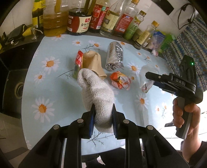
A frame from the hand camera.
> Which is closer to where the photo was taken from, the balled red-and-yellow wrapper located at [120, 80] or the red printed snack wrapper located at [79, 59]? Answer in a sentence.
From the camera's viewpoint, the closer of the balled red-and-yellow wrapper located at [120, 80] and the red printed snack wrapper located at [79, 59] is the red printed snack wrapper.
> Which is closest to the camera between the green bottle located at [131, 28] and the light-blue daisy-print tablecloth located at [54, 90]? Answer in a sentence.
Of the two, the green bottle located at [131, 28] and the light-blue daisy-print tablecloth located at [54, 90], the one nearest the camera is the light-blue daisy-print tablecloth.
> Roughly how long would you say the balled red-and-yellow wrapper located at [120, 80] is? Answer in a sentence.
The maximum extent of the balled red-and-yellow wrapper located at [120, 80] is roughly 6.5 cm.
